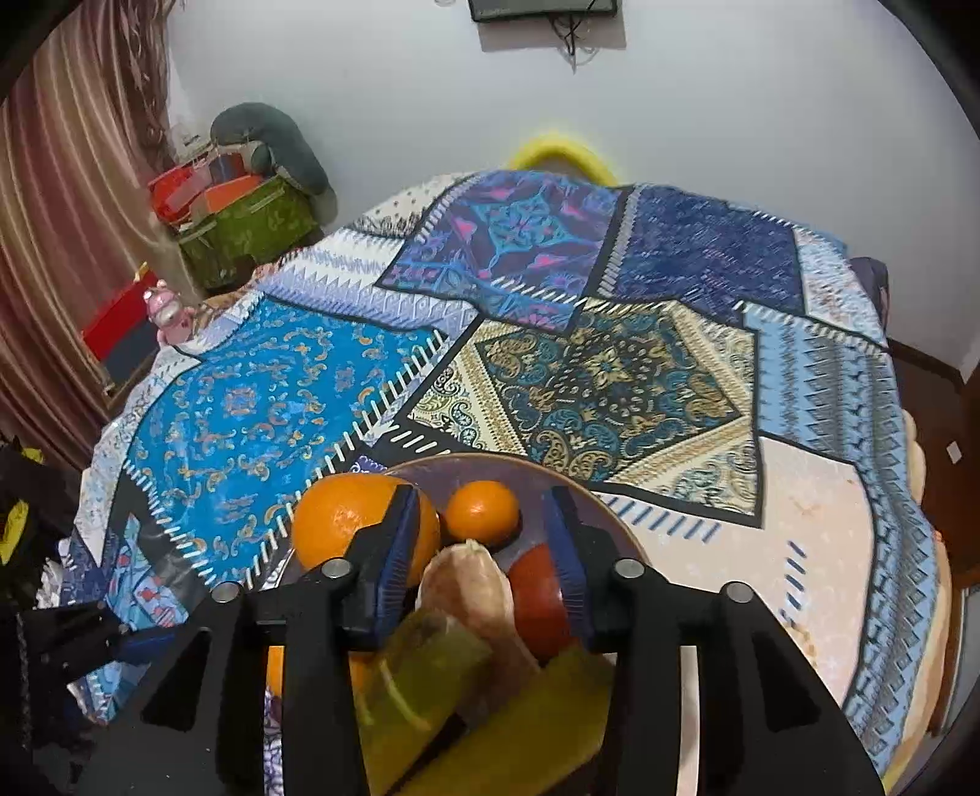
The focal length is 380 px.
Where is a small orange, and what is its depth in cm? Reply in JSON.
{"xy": [483, 511], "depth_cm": 16.0}
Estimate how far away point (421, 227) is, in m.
0.38
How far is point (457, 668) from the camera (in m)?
0.10
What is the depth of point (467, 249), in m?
0.35
